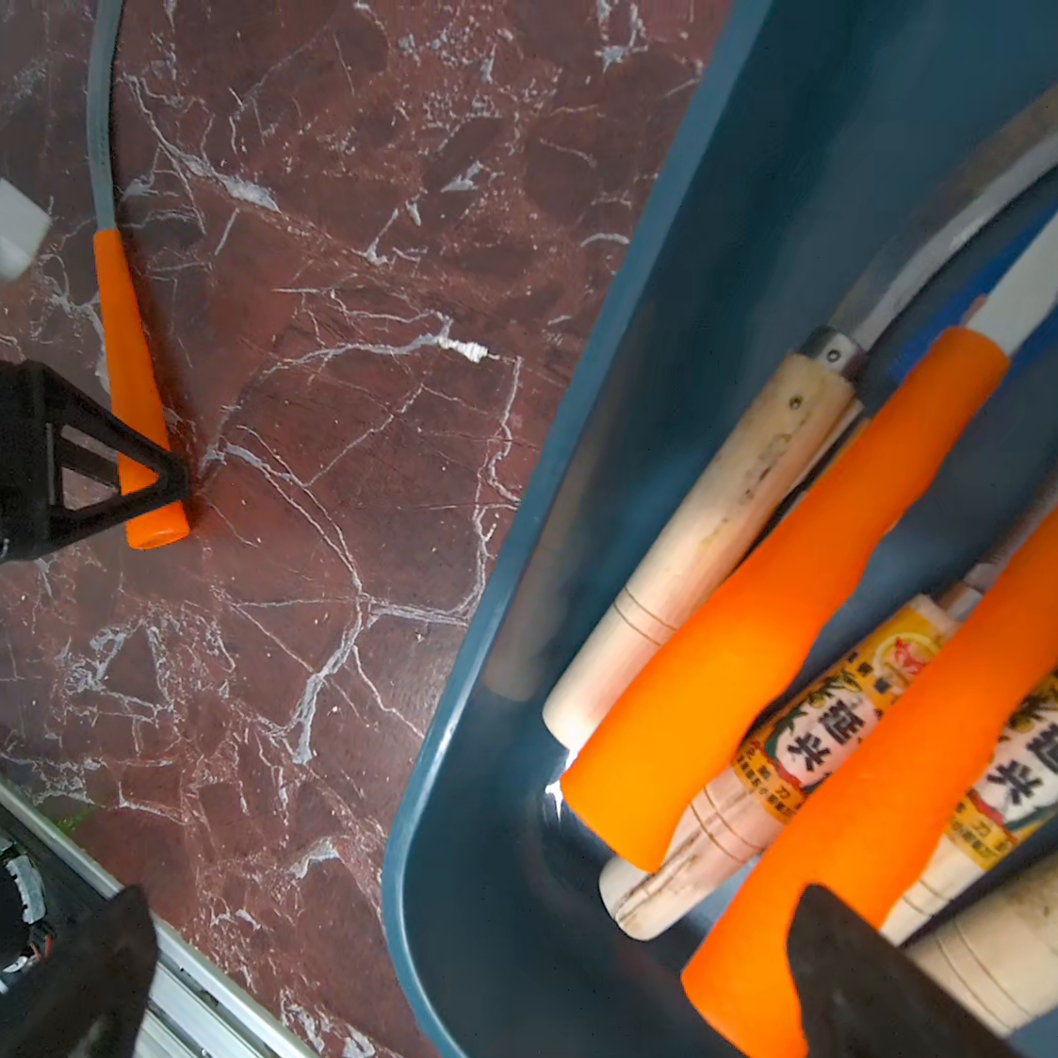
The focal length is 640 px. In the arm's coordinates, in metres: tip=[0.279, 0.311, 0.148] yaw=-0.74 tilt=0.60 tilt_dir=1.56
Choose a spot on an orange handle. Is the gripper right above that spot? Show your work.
Orange handle: pixel (869, 826)
Where the gripper would land: (597, 755)
Error right in the image ≈ 0.063 m
Error up in the image ≈ -0.009 m
Image right, in the arm's axes = (cos(yaw), sin(yaw)) = (cos(-0.74), sin(-0.74)) = (0.738, -0.674)
Image up, in the arm's axes = (-sin(yaw), cos(yaw)) = (0.674, 0.738)
Move = error right * image right + error up * image up = 0.063 * (0.738, -0.674) + (-0.009) * (0.674, 0.738) = (0.040, -0.049) m
New position = tip + move = (0.279, 0.311) + (0.040, -0.049) = (0.319, 0.262) m
Length of the move = sqrt(0.040^2 + (-0.049)^2) = 0.063 m
Lined up (within 0.02 m)? 0.063 >= 0.02, so no
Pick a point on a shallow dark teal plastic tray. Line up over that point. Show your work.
Shallow dark teal plastic tray: pixel (843, 104)
Where the gripper would land: (597, 755)
Error right in the image ≈ 0.057 m
Error up in the image ≈ 0.163 m
Image right, in the arm's axes = (cos(yaw), sin(yaw)) = (cos(-0.74), sin(-0.74)) = (0.738, -0.674)
Image up, in the arm's axes = (-sin(yaw), cos(yaw)) = (0.674, 0.738)
Move = error right * image right + error up * image up = 0.057 * (0.738, -0.674) + 0.163 * (0.674, 0.738) = (0.152, 0.082) m
New position = tip + move = (0.279, 0.311) + (0.152, 0.082) = (0.431, 0.393) m
Length of the move = sqrt(0.152^2 + 0.082^2) = 0.173 m
Lined up to begin with (within 0.02 m)? 0.173 >= 0.02, so no
